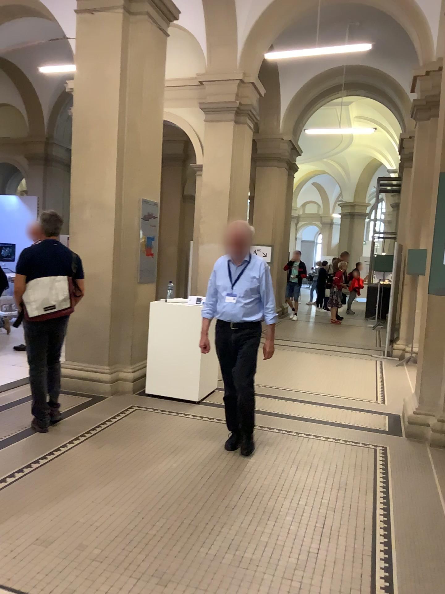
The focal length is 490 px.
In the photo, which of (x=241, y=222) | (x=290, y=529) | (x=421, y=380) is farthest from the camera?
(x=421, y=380)

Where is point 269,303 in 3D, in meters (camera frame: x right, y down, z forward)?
(0.36, 0.07, 3.89)

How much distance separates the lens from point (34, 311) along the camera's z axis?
152 inches

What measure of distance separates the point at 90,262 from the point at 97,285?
242mm

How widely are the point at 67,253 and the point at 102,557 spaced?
2385 millimetres

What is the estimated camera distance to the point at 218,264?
393 cm

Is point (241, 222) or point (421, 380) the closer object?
point (241, 222)

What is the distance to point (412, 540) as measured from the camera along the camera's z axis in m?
2.74

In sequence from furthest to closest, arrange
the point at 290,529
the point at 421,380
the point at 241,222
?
the point at 421,380
the point at 241,222
the point at 290,529

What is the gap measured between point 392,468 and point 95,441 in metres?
2.28

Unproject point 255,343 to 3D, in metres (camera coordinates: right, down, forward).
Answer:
(0.24, 0.37, 3.79)

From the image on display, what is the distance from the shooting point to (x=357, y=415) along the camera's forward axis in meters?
4.80

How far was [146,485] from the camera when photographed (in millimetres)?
3182

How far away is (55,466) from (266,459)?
1512mm

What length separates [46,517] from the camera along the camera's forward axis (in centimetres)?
274

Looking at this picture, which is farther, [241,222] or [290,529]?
[241,222]

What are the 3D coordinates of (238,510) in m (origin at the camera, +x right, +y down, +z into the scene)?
(0.09, 1.27, 2.93)

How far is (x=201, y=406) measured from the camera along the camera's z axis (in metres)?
4.90

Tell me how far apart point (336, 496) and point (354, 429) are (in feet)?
4.64

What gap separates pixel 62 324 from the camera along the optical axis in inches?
160

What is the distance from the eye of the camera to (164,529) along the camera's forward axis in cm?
268

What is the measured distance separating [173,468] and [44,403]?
1369mm
